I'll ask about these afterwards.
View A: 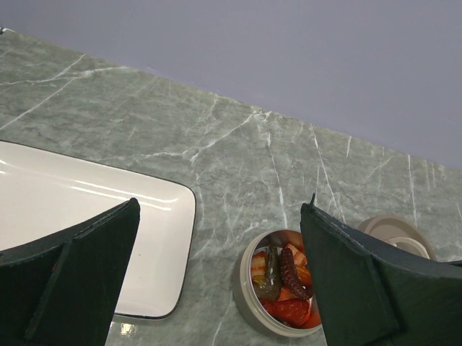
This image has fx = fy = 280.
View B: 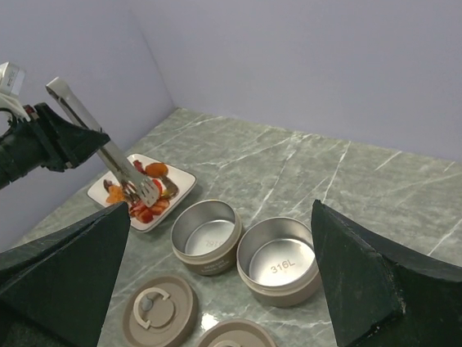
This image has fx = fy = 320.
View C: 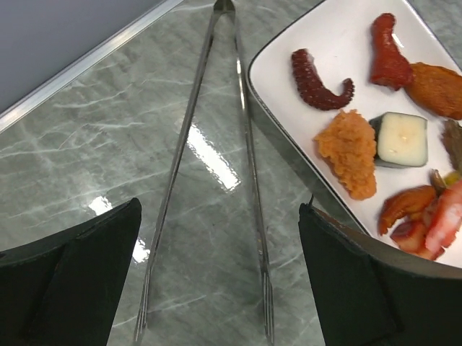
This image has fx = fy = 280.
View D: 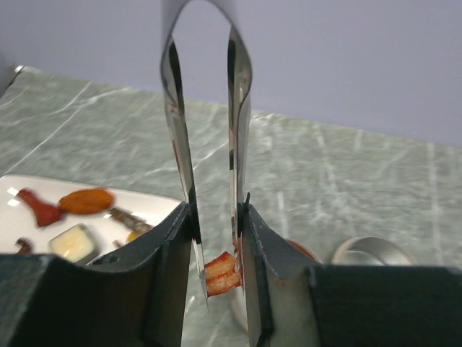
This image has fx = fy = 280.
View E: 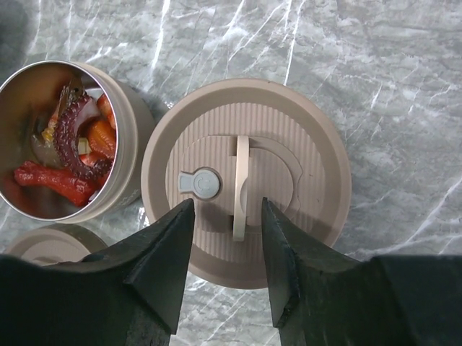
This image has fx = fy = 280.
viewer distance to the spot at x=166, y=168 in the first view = 39.3 centimeters
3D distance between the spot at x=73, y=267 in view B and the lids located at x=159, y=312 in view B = 40.2 centimeters
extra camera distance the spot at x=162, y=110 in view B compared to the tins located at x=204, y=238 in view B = 41.7 centimeters
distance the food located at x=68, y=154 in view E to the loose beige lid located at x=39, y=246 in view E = 10.2 centimeters
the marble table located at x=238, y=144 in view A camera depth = 46.1 centimeters
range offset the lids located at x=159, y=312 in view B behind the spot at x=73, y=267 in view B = 36.0 centimeters
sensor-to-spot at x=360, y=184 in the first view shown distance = 50.4 centimeters
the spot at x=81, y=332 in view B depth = 10.3 centimeters
